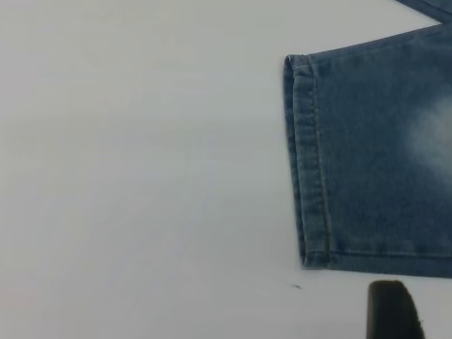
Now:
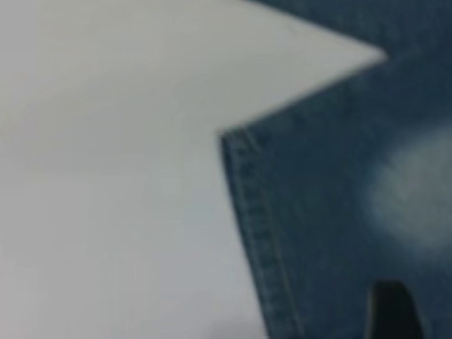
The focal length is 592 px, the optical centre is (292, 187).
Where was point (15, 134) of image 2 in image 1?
[108, 35]
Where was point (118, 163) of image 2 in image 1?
[189, 69]
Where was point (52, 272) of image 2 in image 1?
[114, 137]
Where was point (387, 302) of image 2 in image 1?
on the gripper
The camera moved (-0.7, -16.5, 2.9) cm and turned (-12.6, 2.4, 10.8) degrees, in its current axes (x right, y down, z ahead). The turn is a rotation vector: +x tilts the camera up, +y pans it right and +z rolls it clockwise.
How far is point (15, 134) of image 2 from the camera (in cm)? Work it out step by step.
Same point in image 1: (108, 35)
Lens distortion: small
Corrected for the turn = (108, 35) rotated by (12.6, -2.4, -10.8) degrees = (24, -72)
Shift in y = -72 - 134 = -206 px
Pixels from centre = -72 - 187 = -259 px
Depth = (focal length * move down - pixels from centre * move ahead) / shift = (592 * (-16.5) - (-259) * 2.9) / (-206) = (-9768 - (-751.1)) / (-206) = -9016.9 / (-206) = 43.8 cm
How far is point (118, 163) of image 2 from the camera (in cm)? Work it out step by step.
Same point in image 1: (189, 69)
Lens distortion: small
Corrected for the turn = (189, 69) rotated by (12.6, -2.4, -10.8) degrees = (120, -50)
Shift in y = -50 - 163 = -213 px
Pixels from centre = -50 - 187 = -237 px
Depth = (focal length * move down - pixels from centre * move ahead) / shift = (592 * (-16.5) - (-237) * 2.9) / (-213) = (-9768 - (-687.3)) / (-213) = -9080.7 / (-213) = 42.6 cm
